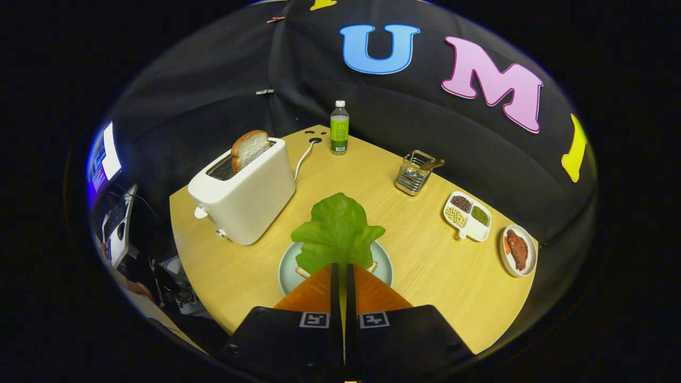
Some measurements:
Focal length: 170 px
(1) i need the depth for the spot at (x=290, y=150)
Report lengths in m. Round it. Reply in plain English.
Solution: Measured from the camera, the spot at (x=290, y=150) is 0.59 meters away.
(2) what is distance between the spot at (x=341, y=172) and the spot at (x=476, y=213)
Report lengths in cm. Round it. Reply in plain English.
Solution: The spot at (x=476, y=213) lies at a distance from the spot at (x=341, y=172) of about 42 centimeters.
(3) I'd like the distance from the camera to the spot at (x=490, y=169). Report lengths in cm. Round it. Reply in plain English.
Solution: From the viewpoint of this photo, the spot at (x=490, y=169) is 42 centimeters away.
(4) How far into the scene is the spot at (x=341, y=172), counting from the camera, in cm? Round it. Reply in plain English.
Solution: The distance between the lens and the spot at (x=341, y=172) is 51 centimeters.
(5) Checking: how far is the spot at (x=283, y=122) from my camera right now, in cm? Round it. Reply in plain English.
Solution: Seen from the camera, the spot at (x=283, y=122) lies at a depth of 92 centimeters.
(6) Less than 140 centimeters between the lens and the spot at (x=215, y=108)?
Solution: yes
